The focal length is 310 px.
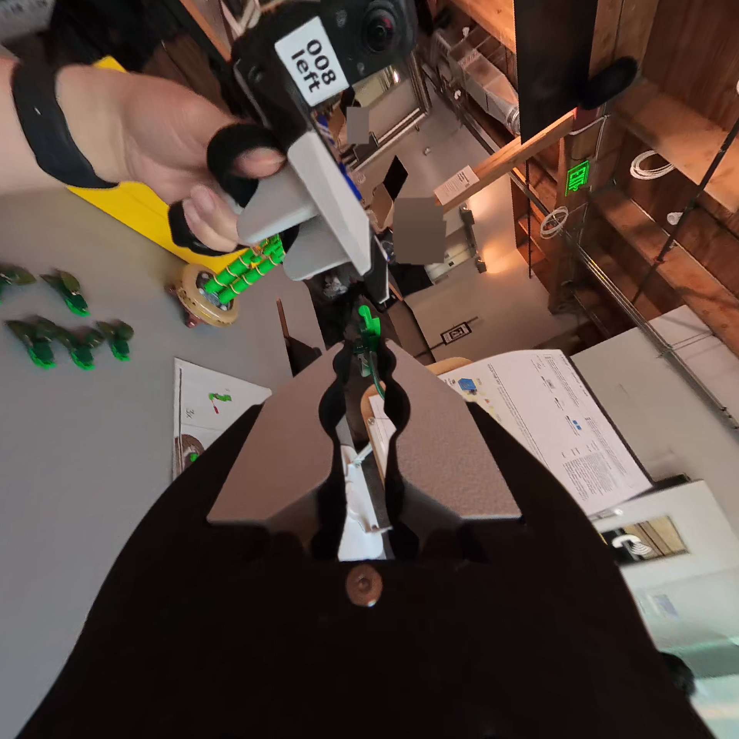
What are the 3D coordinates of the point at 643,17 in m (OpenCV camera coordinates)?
(2.177, -2.794, 2.461)

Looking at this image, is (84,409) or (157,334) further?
(157,334)

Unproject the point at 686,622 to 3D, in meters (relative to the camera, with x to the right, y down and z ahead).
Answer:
(3.222, 2.577, 3.152)

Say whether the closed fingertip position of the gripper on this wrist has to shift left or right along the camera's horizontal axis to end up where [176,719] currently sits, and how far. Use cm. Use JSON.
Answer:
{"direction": "left", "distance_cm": 2.2}

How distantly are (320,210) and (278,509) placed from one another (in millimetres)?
124

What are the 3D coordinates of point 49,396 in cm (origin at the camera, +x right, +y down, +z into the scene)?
(-29.6, 2.5, 28.6)

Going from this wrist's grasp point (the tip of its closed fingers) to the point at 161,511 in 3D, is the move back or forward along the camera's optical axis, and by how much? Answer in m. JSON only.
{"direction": "back", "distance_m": 0.088}

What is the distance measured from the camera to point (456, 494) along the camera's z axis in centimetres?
6.9

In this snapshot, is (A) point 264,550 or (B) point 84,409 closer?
(A) point 264,550

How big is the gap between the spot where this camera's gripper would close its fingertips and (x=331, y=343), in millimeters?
2562

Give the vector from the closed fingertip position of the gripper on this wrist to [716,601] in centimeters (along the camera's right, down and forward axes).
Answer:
(346.3, 232.9, 294.3)

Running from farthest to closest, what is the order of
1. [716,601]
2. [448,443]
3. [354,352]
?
[716,601], [354,352], [448,443]

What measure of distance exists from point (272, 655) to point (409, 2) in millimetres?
273

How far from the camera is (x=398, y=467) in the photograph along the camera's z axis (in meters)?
0.07

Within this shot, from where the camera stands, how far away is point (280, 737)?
1.45 inches

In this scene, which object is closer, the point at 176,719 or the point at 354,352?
the point at 176,719

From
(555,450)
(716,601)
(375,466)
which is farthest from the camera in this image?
(716,601)

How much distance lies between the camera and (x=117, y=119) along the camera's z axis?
17.6cm

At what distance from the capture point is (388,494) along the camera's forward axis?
78 millimetres

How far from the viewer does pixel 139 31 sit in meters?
1.15

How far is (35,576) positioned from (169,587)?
29.9 centimetres

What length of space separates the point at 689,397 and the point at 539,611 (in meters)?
5.01

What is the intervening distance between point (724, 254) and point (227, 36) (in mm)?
4374

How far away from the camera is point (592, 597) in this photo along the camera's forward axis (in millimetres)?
52

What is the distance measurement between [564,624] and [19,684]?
0.34 m

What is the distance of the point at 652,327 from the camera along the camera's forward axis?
368.4cm

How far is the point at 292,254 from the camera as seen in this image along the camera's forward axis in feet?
0.64
